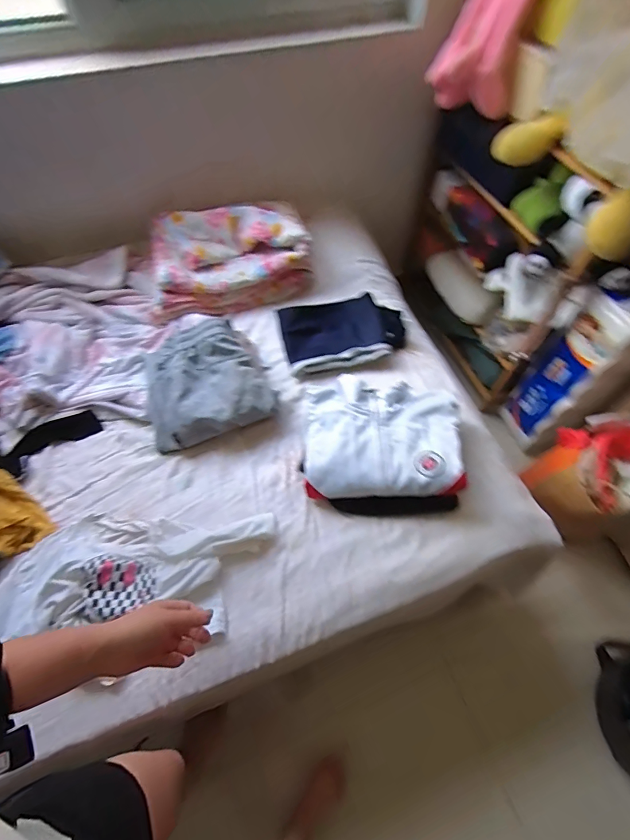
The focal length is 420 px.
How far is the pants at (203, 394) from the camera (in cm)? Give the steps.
Opposite edges: (147, 412), (265, 368)
Real size ≈ 29.6 cm
Size in pixels = √((265 - 147)² + (412 - 368)²) = 126 px
Distance from the camera = focal length × real size / size in pixels = 420 × 29.6 / 126 = 98.7 cm
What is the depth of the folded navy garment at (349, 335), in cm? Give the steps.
Opposite edges: (283, 344), (402, 321)
Real size ≈ 32.1 cm
Size in pixels = √((402 - 283)² + (344 - 321)²) = 121 px
Distance from the camera = focal length × real size / size in pixels = 420 × 32.1 / 121 = 111.4 cm
